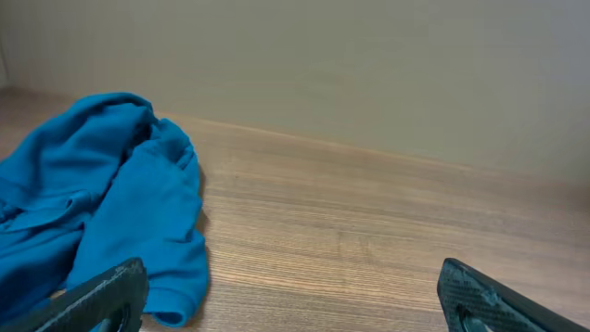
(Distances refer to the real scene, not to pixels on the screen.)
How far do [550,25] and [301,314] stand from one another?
62.2 centimetres

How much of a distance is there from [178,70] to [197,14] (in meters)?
0.108

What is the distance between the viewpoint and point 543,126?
61.1cm

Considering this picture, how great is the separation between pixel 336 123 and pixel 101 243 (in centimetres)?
46.4

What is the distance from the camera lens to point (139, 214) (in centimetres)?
30.1

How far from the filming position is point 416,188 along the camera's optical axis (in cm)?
52.9

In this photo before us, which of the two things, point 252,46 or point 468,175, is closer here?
point 252,46

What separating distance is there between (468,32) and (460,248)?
372 millimetres

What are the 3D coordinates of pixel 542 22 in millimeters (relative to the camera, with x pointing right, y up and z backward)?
(423, 246, -510)

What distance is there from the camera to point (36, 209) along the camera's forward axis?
0.288 meters

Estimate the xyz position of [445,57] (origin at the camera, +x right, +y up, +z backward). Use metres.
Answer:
(0.275, 0.199, -0.545)

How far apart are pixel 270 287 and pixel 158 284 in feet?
0.341

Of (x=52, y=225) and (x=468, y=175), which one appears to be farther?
(x=468, y=175)

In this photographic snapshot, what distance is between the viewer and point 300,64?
0.558 m

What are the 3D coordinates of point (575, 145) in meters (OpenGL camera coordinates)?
(0.596, 0.044, -0.631)

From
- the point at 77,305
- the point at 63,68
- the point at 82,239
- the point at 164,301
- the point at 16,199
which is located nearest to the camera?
the point at 77,305

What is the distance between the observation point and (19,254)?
0.239 m

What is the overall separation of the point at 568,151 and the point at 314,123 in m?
0.552

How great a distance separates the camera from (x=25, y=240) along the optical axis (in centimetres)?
26.3

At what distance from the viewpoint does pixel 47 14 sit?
1.716 feet

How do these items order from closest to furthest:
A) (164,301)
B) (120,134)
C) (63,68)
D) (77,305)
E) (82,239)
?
(77,305), (164,301), (82,239), (120,134), (63,68)

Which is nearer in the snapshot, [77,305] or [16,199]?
[77,305]

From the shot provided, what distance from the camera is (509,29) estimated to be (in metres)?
0.517
